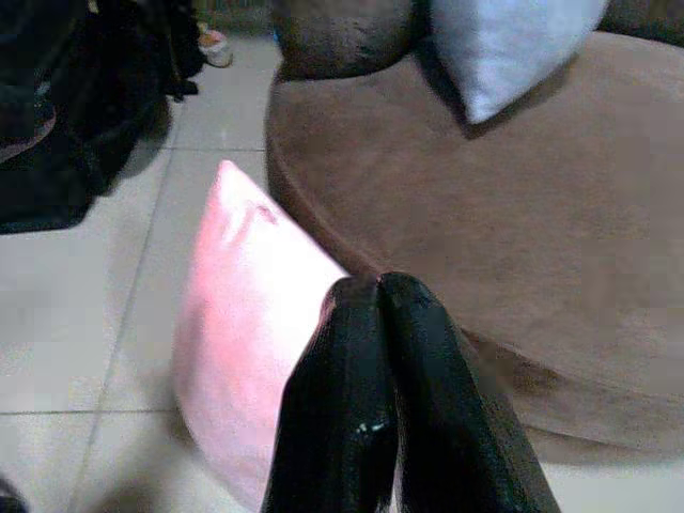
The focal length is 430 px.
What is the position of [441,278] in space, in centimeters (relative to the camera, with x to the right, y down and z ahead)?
(7.6, 2.0, 33.4)

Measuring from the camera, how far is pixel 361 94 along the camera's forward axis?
440mm

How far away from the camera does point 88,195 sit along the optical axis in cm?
80.9

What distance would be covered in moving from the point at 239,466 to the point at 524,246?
0.310 m

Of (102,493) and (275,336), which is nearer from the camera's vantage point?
(275,336)

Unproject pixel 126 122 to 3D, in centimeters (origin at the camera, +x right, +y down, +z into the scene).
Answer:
(-41.9, -25.3, 83.9)

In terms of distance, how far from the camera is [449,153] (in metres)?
0.375

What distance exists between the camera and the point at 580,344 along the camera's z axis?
314mm

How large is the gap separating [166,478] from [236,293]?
35.4 cm

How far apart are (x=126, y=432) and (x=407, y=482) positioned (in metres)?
0.643

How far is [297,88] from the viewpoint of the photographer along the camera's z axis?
1.536 feet

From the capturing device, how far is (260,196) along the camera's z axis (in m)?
0.405

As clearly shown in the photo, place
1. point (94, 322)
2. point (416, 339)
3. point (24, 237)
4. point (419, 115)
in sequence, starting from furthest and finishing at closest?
point (24, 237) → point (94, 322) → point (419, 115) → point (416, 339)

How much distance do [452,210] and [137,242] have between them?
0.629 metres

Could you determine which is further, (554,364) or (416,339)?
(554,364)

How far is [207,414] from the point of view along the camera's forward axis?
401mm

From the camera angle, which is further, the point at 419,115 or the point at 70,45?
the point at 70,45

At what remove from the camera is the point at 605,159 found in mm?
372

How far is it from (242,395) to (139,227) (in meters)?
0.563

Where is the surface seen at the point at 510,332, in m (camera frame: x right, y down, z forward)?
(0.124, 0.060, 0.322)

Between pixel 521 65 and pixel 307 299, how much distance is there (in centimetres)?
25.6

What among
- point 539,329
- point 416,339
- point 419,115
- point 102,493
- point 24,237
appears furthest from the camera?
point 24,237

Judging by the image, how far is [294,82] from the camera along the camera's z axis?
0.476m
